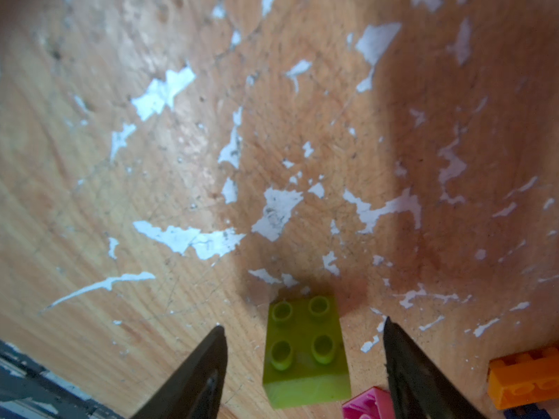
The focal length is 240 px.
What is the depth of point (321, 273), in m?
0.10
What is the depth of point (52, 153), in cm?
7.2
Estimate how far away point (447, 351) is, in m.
0.14
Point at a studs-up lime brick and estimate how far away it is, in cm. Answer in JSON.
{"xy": [307, 377], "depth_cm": 8.6}
